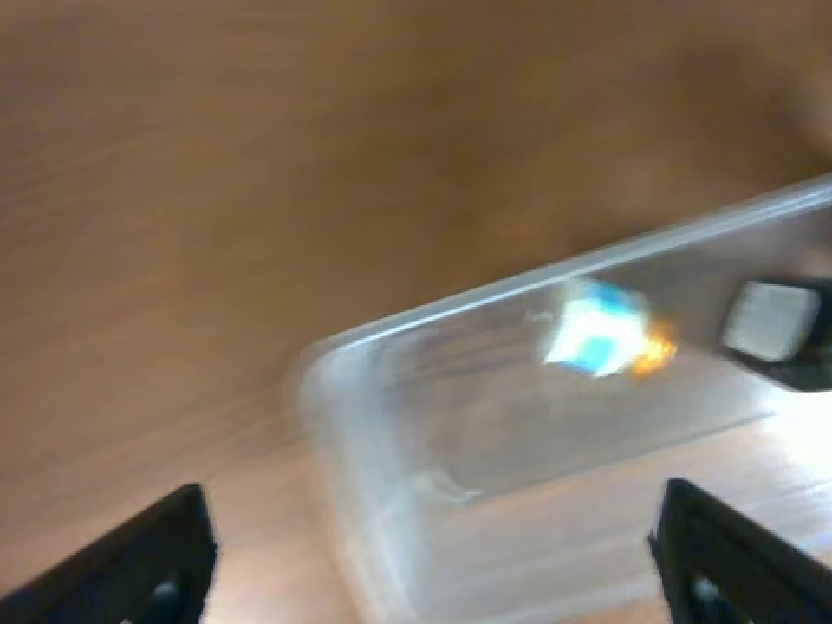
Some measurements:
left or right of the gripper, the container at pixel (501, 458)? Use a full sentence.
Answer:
The side of the gripper that the container at pixel (501, 458) is on is the right.
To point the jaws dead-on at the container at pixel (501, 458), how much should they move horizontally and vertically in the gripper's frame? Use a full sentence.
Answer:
In gripper coordinates, pointing the fingers straight at the container at pixel (501, 458) calls for a shift of 3 centimetres to the right and 14 centimetres down.
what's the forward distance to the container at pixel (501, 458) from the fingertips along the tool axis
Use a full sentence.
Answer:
Along where the gripper points, the separation between its tips and the container at pixel (501, 458) is 18 centimetres.
